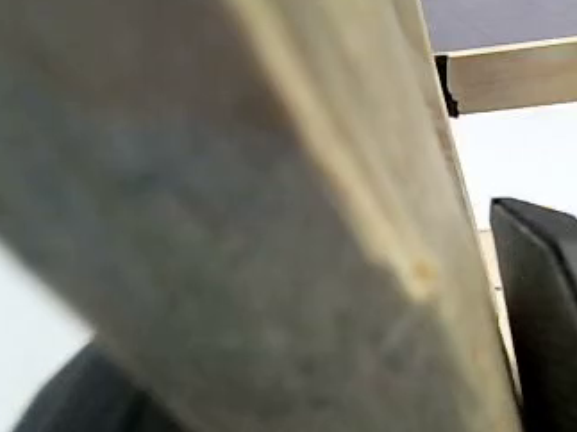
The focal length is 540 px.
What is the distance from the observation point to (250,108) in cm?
4.4

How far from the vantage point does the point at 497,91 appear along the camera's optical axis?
192mm

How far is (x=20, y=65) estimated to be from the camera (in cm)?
4.2

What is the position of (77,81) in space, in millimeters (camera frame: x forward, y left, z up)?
(43, 16, 10)

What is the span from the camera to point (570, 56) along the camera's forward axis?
18.8 centimetres

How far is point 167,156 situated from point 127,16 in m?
0.011

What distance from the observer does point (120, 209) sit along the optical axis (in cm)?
4.8

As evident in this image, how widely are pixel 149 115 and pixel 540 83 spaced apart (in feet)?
0.609

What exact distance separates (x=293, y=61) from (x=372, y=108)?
1.1 cm

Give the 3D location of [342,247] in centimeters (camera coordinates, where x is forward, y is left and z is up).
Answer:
(5.0, -0.5, -0.3)

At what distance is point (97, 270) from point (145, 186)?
1.1 cm

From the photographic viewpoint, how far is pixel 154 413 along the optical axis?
0.207ft

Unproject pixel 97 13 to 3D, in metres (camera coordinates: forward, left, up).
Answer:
(0.041, 0.014, 0.015)

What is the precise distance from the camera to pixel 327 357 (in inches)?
2.22

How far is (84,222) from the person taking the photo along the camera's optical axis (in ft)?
0.161

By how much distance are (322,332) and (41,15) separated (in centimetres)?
3.7

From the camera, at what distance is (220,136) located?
0.045m
